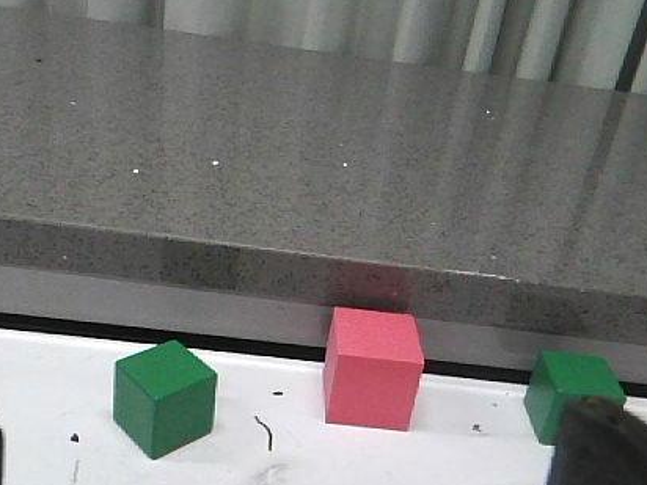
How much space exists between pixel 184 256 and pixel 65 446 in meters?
0.155

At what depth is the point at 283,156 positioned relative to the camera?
72.3 cm

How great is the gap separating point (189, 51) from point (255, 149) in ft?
1.127

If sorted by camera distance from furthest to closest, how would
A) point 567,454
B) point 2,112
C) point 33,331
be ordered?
point 2,112 → point 33,331 → point 567,454

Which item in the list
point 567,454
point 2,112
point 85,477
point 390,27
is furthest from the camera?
point 390,27

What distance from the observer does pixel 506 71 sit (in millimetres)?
1172

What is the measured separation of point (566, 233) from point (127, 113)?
0.430 meters

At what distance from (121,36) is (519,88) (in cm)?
54.1

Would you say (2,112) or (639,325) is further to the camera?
(2,112)

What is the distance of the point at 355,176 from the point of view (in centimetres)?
70.6

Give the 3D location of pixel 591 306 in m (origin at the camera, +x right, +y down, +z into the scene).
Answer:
(0.198, 0.048, 0.582)

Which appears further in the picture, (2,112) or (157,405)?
(2,112)

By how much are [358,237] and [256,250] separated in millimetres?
84

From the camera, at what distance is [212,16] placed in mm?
1093

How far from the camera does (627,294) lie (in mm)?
577

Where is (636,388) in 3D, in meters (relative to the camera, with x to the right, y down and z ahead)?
(0.248, 0.116, 0.623)

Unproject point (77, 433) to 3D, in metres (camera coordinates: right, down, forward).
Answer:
(-0.159, 0.124, 0.492)

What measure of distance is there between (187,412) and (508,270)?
0.259 meters

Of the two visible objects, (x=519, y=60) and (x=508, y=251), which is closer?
(x=508, y=251)

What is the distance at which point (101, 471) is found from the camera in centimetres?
46.7

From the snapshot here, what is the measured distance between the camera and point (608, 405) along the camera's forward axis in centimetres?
9.2

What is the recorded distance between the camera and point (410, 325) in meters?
0.557

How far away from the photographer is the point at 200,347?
60.0 centimetres
